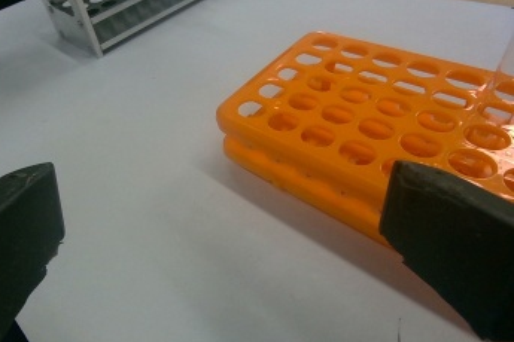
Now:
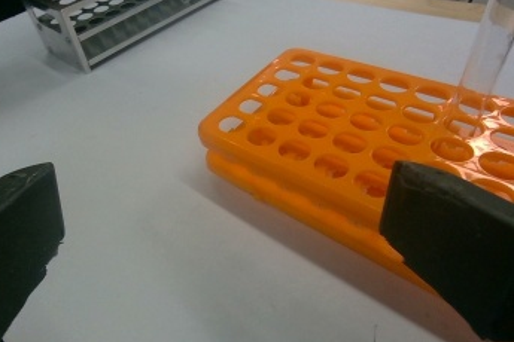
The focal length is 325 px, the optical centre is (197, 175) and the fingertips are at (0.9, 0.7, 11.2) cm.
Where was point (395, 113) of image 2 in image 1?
[425, 99]
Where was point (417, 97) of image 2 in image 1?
[448, 82]
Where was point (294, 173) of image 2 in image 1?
[317, 160]
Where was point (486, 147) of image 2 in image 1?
out of view
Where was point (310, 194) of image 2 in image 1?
[334, 181]
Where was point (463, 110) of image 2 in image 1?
[499, 97]
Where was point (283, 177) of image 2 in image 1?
[306, 164]
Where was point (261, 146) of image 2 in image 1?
[282, 131]
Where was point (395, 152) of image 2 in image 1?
[425, 139]
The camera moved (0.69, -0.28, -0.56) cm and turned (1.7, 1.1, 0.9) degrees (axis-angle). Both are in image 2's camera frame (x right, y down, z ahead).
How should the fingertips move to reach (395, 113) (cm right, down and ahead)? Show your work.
Match in image 1: (425, 99)
Lens distortion: small
Without the rotation = (425, 99) rotated by (-1.7, -1.1, -0.9) degrees = (413, 107)
Disparity in x = 413 − 395 = 18 px
Pixels from centre = 413 − 197 = 216 px
Depth = (focal length × move right − pixels from centre × move ahead) ÷ disparity = (325 × 0.69 − 216 × (-0.56)) ÷ 18 = (224.25 − (-120.96)) ÷ 18 = 345.21 ÷ 18 = 19.2 cm
Right of the camera = (x − centre x) × depth ÷ focal length = (395 − 197) × 19.2 ÷ 325 = 11.7 cm
Down from the camera = (y − centre y) × depth ÷ focal length = (113 − 175) × 19.2 ÷ 325 = -3.7 cm
Offset = (right, down, depth) − fingertips = (11.7, -3.7, 19.2) − (0.9, 0.7, 11.2) = (10.8, -4.4, 8.0) cm
Is that point where the fingertips would close? no
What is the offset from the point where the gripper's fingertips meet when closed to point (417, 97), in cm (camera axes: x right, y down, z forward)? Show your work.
Match in image 1: (448, 82)
Lens distortion: small
Without the rotation = (448, 82) rotated by (-1.7, -1.1, -0.9) degrees = (435, 90)
Disparity in x = 435 − 417 = 18 px
Pixels from centre = 435 − 197 = 238 px
Depth = (focal length × move right − pixels from centre × move ahead) ÷ disparity = (325 × 0.69 − 238 × (-0.56)) ÷ 18 = (224.25 − (-133.28)) ÷ 18 = 357.53 ÷ 18 = 19.9 cm
Right of the camera ≈ 13.7 cm
Down from the camera ≈ -4.8 cm
Offset = (right, down, depth) − fingertips = (13.7, -4.8, 19.9) − (0.9, 0.7, 11.2) = (12.8, -5.5, 8.7) cm
Is that point where the fingertips would close? no
